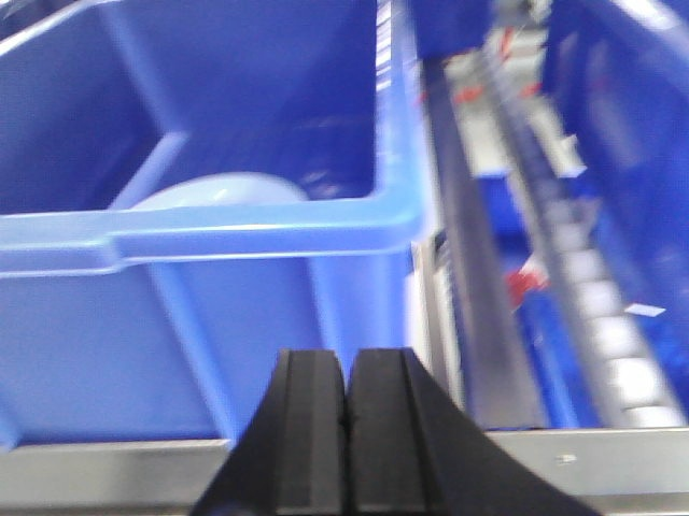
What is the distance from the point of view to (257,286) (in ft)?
0.729

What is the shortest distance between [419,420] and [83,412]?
0.251 m

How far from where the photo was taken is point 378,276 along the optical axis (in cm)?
21.1

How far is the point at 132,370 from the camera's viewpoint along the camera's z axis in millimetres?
257

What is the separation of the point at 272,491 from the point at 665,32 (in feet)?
1.214

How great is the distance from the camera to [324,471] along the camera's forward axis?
2.94 inches

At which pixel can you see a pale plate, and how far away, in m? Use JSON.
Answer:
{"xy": [215, 191], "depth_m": 0.503}

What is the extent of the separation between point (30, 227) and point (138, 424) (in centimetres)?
12.5

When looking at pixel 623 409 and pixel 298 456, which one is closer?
pixel 298 456

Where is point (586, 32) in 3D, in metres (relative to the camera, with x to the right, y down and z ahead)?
(0.215, -0.186, 0.480)

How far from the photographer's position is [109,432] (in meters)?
0.289

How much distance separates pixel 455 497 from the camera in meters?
0.066

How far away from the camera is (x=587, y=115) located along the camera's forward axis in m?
0.493

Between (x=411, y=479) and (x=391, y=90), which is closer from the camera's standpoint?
(x=411, y=479)

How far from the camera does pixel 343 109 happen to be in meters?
0.631

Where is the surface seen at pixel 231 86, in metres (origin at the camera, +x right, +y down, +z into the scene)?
(-0.133, -0.183, 0.631)

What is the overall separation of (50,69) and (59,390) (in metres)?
0.353

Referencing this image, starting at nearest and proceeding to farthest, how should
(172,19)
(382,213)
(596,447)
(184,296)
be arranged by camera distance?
(382,213) → (184,296) → (596,447) → (172,19)
